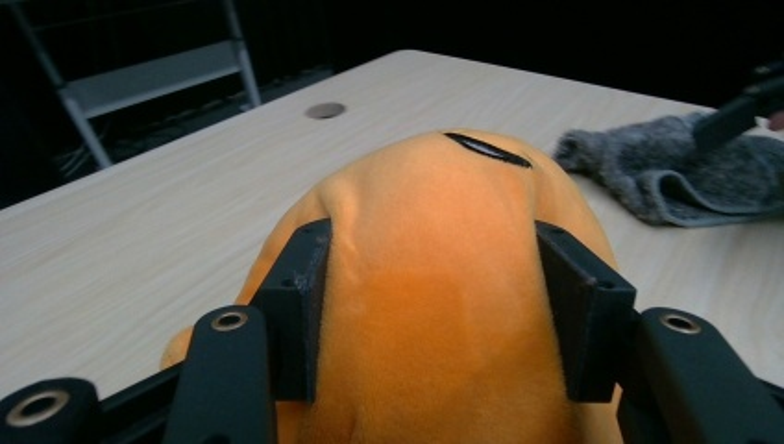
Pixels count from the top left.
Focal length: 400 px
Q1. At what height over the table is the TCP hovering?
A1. The drop is 12.1 cm.

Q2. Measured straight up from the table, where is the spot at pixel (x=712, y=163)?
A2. It's 2.8 cm up.

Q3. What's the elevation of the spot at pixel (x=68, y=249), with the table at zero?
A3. Its height is 0.0 cm.

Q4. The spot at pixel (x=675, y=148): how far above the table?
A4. Its height is 3.5 cm.

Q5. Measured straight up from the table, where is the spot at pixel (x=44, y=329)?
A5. It's 0.0 cm up.

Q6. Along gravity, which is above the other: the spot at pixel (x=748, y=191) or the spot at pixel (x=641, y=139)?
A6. It's the spot at pixel (x=641, y=139).

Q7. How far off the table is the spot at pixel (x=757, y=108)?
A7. It's 7.7 cm up.

